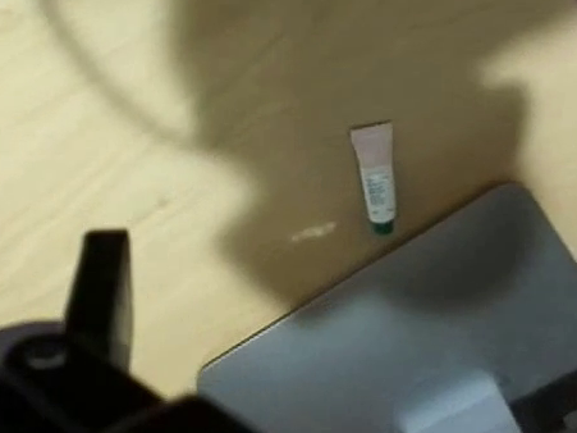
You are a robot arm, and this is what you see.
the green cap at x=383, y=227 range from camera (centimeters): 56.8
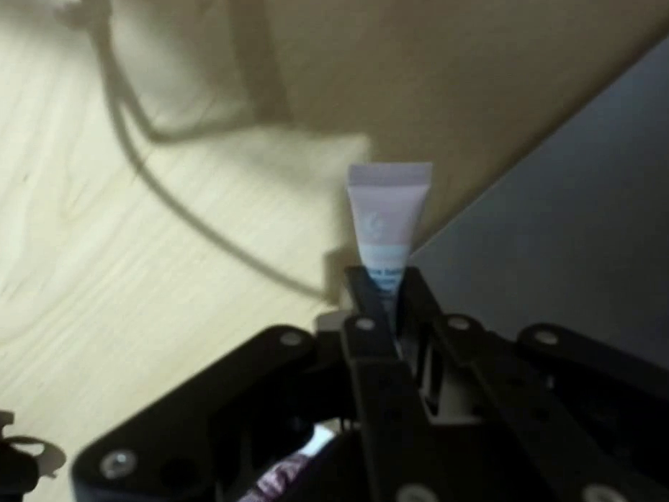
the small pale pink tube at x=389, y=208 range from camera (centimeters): 15.1
